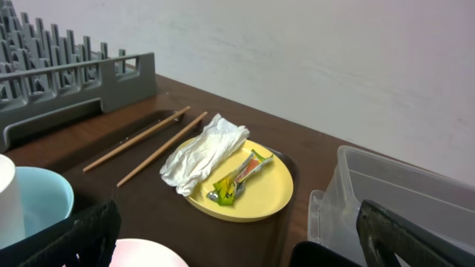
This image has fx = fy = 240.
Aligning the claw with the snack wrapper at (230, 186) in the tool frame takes 8 millimeters to the left and 136 millimeters down.
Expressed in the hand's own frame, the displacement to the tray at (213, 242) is 26 millimeters to the left, 154 millimeters down and 123 millimeters forward.
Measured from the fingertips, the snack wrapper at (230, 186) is 243 millimeters away.
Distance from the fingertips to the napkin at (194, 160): 268 millimeters.
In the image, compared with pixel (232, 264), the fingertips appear higher.
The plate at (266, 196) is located 265 millimeters from the end effector's fingertips.
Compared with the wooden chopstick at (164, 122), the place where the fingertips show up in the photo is lower.
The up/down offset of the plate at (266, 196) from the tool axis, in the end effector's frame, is 158 millimeters down.
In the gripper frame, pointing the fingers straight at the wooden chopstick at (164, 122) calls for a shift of 133 millimeters to the left and 97 millimeters down.
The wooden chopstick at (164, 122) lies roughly 376 millimeters from the fingertips.
